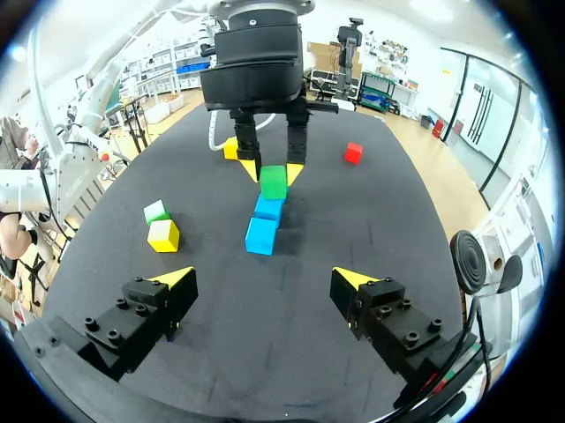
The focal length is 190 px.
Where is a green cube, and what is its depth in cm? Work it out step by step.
Position in the image: (274, 175)
Endpoints: (273, 166), (273, 199)
Size in the image = 199 - 166 = 33 px
Real size: about 4.1 cm
Distance = focal length * real size / size in the image = 190 * 4.1 / 33 = 23.6 cm
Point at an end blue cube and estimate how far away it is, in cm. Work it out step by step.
Position in the image: (261, 231)
Endpoints: (257, 253), (263, 219)
Size in the image = sqrt((263 - 257)^2 + (253 - 219)^2) = 35 px
Real size: about 3.9 cm
Distance = focal length * real size / size in the image = 190 * 3.9 / 35 = 21.2 cm
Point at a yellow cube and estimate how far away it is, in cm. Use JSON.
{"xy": [163, 235], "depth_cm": 19.0}
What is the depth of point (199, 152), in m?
0.36
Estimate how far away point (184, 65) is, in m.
3.31
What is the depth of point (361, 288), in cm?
6.9
